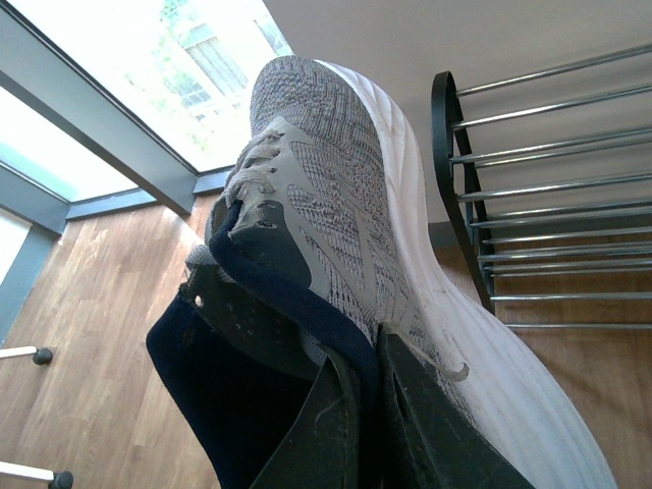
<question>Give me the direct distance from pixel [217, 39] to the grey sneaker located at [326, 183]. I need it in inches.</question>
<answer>Roughly 41.1 inches in a straight line.</answer>
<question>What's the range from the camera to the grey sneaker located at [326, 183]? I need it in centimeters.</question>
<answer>The grey sneaker located at [326, 183] sits about 13.8 centimeters away.</answer>
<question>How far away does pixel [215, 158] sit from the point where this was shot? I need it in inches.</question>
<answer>Estimated at 56.2 inches.</answer>
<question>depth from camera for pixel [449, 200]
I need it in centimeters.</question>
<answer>44.6 centimeters.</answer>
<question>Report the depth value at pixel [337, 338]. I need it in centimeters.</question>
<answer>Maybe 8.5 centimeters.</answer>
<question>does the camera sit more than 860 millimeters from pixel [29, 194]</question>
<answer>Yes</answer>
